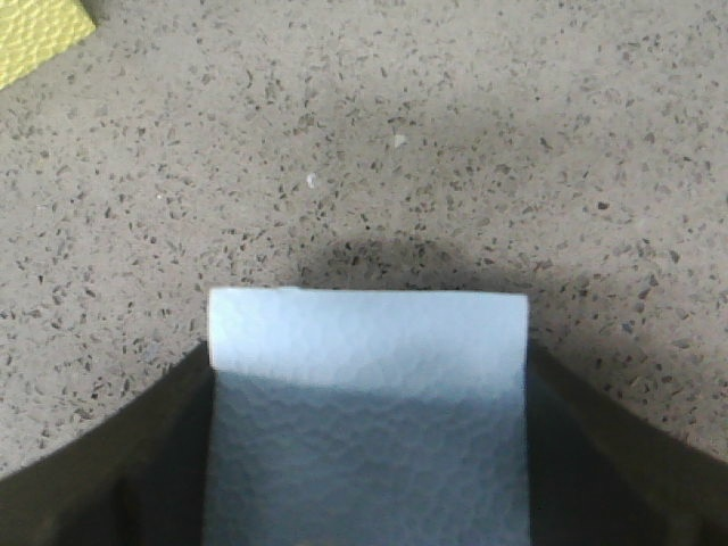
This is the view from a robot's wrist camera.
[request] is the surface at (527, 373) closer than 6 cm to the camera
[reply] no
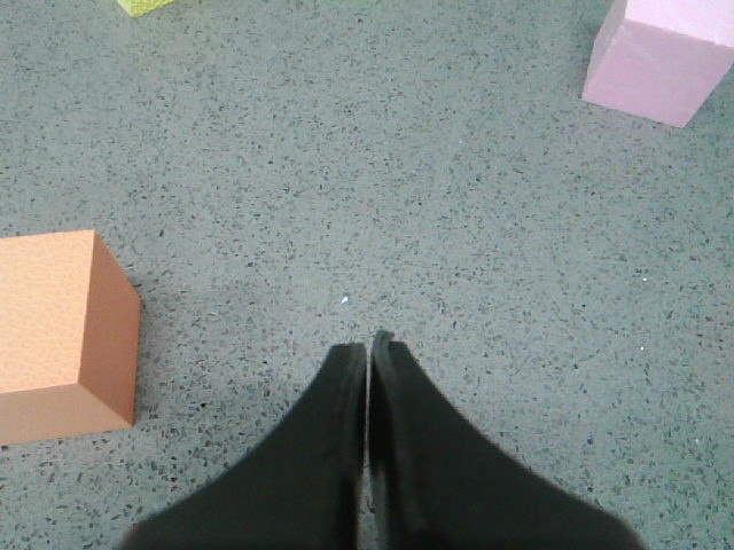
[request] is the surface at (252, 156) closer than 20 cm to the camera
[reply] no
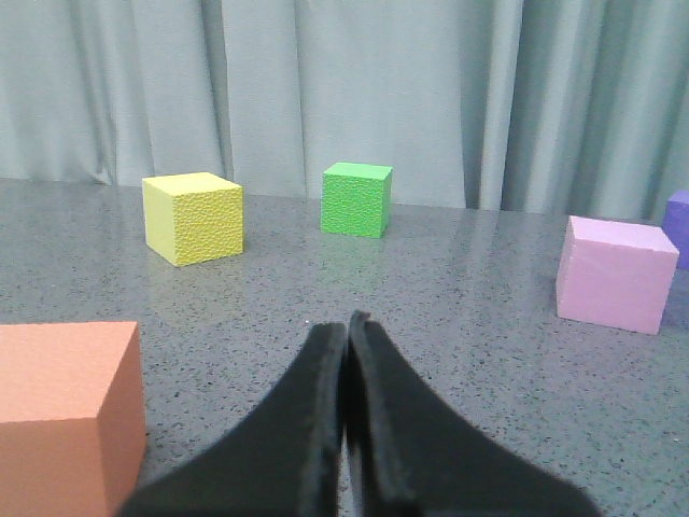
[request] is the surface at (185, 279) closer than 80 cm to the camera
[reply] yes
